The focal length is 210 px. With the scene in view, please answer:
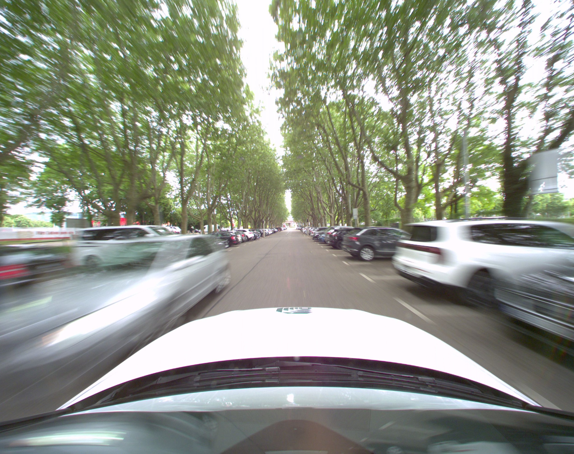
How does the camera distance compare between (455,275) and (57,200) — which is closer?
(455,275)

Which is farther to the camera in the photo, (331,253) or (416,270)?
(331,253)

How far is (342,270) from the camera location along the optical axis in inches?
290

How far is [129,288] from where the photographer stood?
291 centimetres

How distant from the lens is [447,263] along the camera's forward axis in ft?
13.3

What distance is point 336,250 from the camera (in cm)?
1351

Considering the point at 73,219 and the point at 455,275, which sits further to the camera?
the point at 73,219

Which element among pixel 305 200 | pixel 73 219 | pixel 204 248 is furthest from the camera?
pixel 305 200

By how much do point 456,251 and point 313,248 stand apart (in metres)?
11.3

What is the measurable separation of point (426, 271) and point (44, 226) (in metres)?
53.1

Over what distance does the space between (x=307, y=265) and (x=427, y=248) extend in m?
4.75

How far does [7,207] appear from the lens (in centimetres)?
2826

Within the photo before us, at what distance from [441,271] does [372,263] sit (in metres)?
4.74

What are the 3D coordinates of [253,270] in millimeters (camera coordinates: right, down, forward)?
(-1343, 1580, 7667)

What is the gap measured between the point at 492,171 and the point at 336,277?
1023 inches

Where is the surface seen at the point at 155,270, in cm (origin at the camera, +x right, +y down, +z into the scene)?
(-215, 70, 340)

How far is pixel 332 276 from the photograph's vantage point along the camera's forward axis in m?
6.40

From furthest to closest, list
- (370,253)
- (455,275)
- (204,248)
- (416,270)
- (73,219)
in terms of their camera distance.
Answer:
(73,219), (370,253), (204,248), (416,270), (455,275)

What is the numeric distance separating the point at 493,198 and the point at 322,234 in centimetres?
1557

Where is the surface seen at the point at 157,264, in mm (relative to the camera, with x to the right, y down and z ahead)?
(-2252, 635, 3614)

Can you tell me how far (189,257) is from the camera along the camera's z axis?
3.84 metres

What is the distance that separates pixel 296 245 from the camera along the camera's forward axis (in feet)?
57.7

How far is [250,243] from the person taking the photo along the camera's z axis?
77.2 ft
